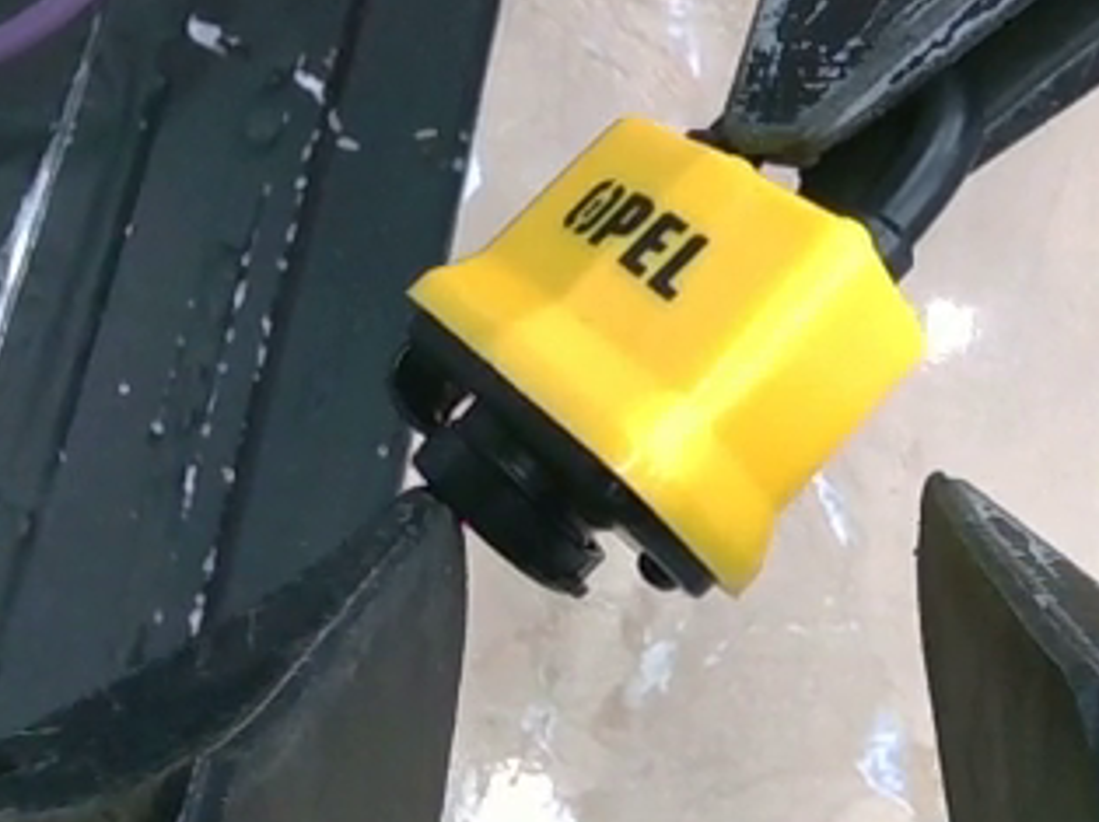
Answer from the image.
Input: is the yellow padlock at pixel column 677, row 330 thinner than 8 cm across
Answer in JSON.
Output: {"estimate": true}
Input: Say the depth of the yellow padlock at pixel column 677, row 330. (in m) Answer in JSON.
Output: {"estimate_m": 0.13}
